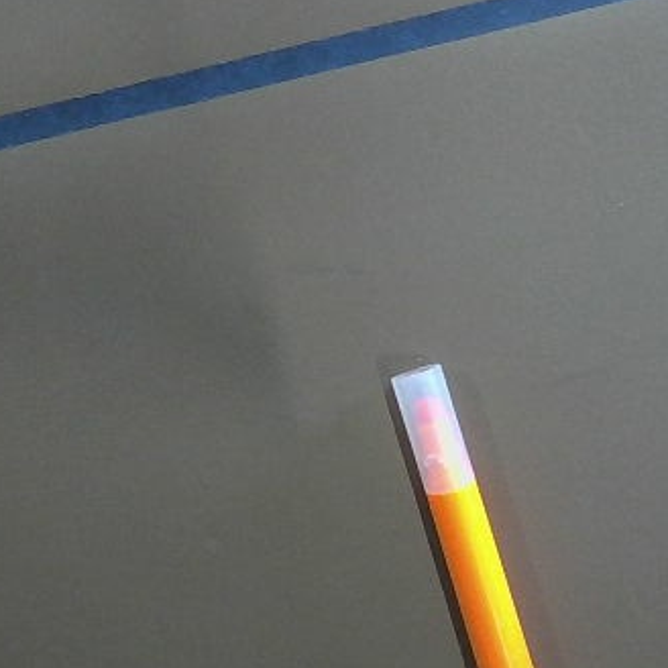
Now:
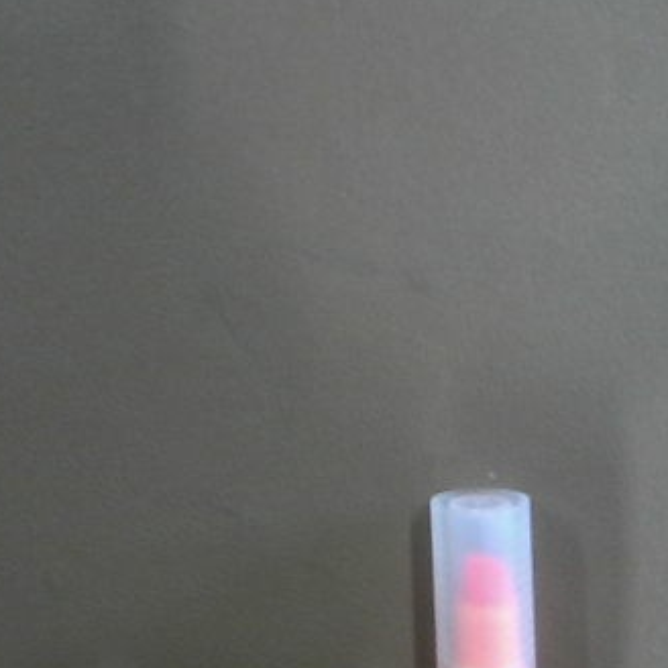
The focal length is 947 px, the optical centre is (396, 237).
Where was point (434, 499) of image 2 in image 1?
[393, 378]
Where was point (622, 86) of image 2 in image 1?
[433, 140]
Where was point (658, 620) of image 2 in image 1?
[522, 409]
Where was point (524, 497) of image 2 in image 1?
[437, 365]
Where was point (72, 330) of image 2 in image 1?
[177, 344]
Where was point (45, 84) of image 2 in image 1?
[127, 217]
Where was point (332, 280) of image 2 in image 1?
[309, 280]
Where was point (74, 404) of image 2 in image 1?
[189, 383]
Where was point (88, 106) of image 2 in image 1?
[153, 223]
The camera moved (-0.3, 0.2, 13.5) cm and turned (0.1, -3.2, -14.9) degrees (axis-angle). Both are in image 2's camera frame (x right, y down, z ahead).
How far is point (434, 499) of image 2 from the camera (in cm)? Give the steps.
In image 1: (393, 378)
Lens distortion: small
Corrected for the turn = (393, 378) rotated by (-0.1, 3.2, 14.9) degrees = (409, 381)
Shift in y = 381 − 499 = -118 px
Pixels from centre = 381 − 237 = 144 px
Depth = (focal length × move down − pixels from centre × move ahead) ÷ shift = (947 × 0.2 − 144 × 13.5) ÷ (-118) = (189.4 − 1944) ÷ (-118) = -1754.6 ÷ (-118) = 14.9 cm
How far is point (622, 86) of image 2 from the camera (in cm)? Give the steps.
In image 1: (433, 140)
Lens distortion: small
Corrected for the turn = (433, 140) rotated by (-0.1, 3.2, 14.9) degrees = (509, 161)
Shift in x = 509 − 622 = -113 px
Pixels from centre = 509 − 396 = 113 px
Depth = (focal length × move right − pixels from centre × move ahead) ÷ shift = (947 × (-0.3) − 113 × 13.5) ÷ (-113) = (-284.1 − 1525.5) ÷ (-113) = -1809.6 ÷ (-113) = 16.0 cm
